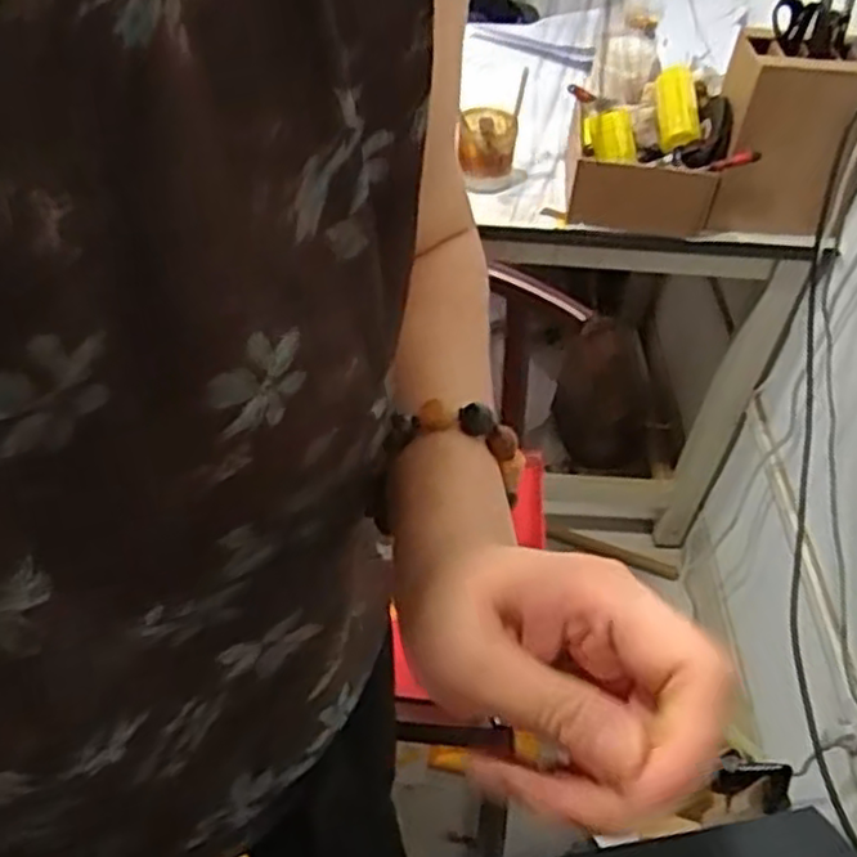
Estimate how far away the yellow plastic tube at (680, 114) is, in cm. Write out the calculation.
Edges: (672, 66), (681, 147)
Physical size ≈ 11.0 cm
Apparent size = sqrt((681 - 672)^2 + (147 - 66)^2) = 81 px
Focal length ≈ 860 px
Depth = focal length * physical size / apparent size = 860 * 11.0 / 81 = 116.8 cm
